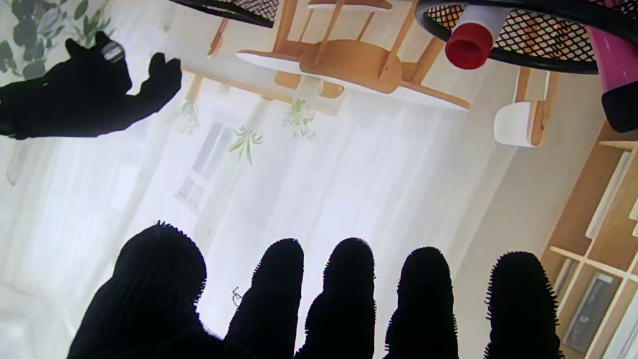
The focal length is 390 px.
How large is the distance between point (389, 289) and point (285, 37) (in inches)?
16.55

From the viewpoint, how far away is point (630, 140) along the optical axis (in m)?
0.354

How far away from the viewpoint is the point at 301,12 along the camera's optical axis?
2.044 ft

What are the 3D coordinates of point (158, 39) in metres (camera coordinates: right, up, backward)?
(-0.321, 0.280, -0.810)

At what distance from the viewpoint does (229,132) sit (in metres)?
0.656

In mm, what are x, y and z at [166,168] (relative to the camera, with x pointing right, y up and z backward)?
(-286, 19, -749)

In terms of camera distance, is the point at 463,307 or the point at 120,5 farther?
the point at 120,5

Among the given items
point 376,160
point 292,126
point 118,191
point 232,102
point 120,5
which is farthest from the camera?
point 120,5

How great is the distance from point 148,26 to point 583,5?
0.871 m

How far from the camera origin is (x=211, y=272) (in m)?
0.598

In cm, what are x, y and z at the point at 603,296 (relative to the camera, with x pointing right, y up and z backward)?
(26.0, -10.6, -34.1)

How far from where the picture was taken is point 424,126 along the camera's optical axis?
1.517 ft

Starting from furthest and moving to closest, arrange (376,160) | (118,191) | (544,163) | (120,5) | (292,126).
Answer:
(120,5) > (118,191) > (292,126) > (376,160) > (544,163)

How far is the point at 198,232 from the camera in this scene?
2.074ft

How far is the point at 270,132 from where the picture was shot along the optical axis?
59.3cm

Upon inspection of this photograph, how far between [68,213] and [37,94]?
63.1 centimetres

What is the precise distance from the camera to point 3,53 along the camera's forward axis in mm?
1081

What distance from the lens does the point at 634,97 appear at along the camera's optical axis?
0.132 m

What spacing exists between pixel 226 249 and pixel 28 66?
865 mm

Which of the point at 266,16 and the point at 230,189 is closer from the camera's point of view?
the point at 266,16

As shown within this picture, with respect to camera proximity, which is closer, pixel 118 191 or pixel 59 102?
pixel 59 102

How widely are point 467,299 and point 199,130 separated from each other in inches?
20.83

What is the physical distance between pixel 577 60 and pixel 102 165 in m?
0.896
